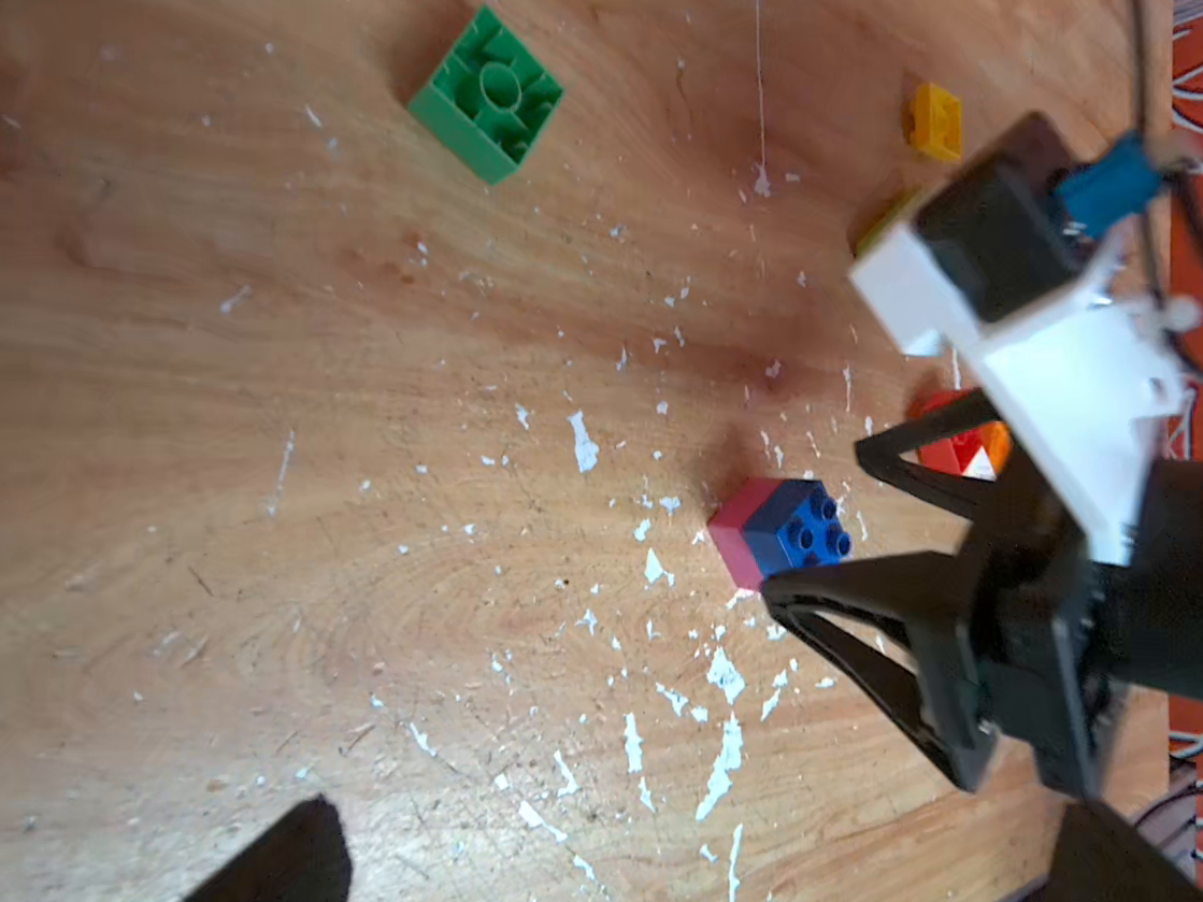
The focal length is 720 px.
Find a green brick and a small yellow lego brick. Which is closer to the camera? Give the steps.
Green brick: at (487, 100), depth: about 21.0 cm
Small yellow lego brick: at (939, 113), depth: about 39.0 cm
Comparison: 21.0 < 39.0
Closer to the camera: green brick
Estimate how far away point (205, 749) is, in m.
0.179
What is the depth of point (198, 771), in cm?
17.8
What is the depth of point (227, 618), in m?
0.183
